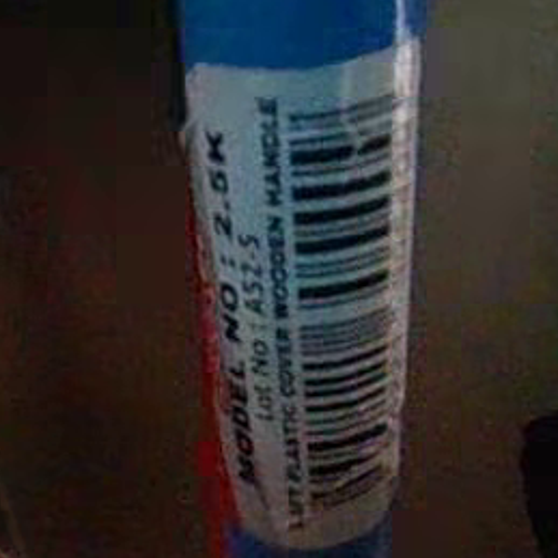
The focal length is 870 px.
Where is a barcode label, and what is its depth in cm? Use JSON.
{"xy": [302, 154], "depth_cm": 6.6}
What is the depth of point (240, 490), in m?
0.091
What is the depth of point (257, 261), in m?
0.072
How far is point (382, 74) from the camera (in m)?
0.065
